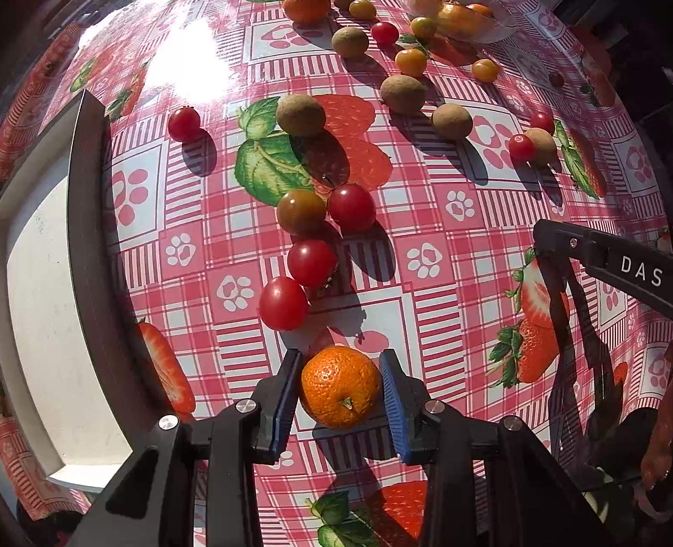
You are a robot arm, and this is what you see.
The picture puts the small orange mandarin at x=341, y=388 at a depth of 94 millimeters.
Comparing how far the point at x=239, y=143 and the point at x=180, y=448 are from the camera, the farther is the point at x=239, y=143.
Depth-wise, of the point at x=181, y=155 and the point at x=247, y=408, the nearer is the point at x=247, y=408.
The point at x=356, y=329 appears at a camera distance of 128 millimeters.
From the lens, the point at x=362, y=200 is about 114 millimeters away.
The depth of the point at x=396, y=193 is 134 millimeters.
